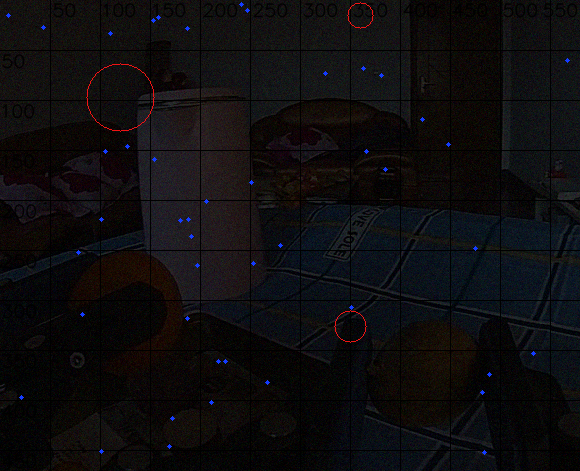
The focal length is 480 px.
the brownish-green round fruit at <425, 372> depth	3.9 in.
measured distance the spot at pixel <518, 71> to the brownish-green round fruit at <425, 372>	169.9 in.
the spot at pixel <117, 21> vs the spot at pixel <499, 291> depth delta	135.3 in.
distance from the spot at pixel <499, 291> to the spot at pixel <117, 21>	170.9 in.
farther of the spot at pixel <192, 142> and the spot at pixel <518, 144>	The spot at pixel <518, 144>.
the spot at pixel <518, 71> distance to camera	144.3 in.
